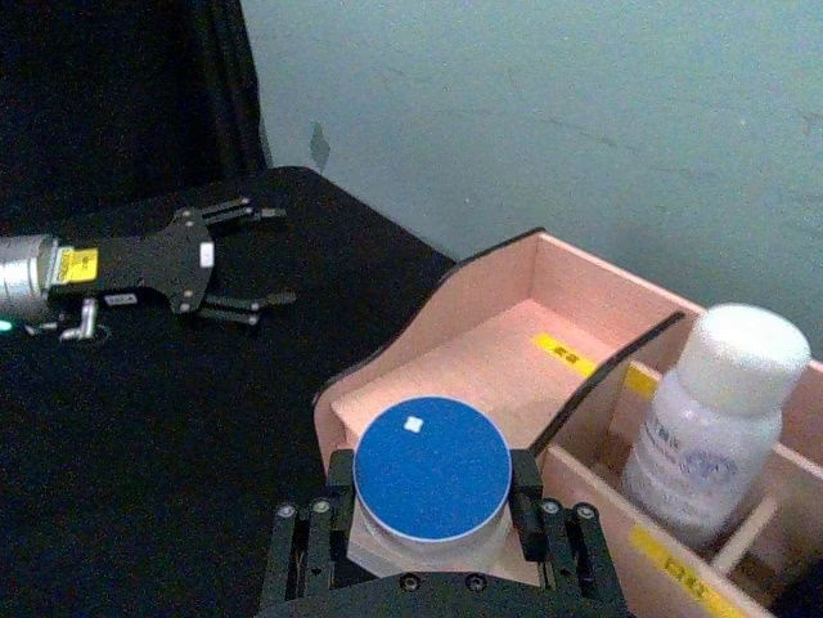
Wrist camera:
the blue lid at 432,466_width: 4.6 cm
